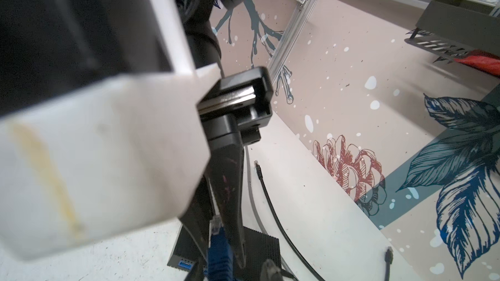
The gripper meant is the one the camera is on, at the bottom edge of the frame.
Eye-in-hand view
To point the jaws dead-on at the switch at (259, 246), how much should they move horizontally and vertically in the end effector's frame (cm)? Aligning the claw with the switch at (259, 246) in the end effector's frame takes 3.7 centimetres to the right and 12.2 centimetres down.
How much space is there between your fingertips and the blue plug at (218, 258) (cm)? Right now, the blue plug at (218, 258) is 1.0 centimetres from the gripper tips.
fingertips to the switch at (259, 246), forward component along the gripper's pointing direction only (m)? The axial distance from the jaws to the switch at (259, 246) is 0.116 metres.
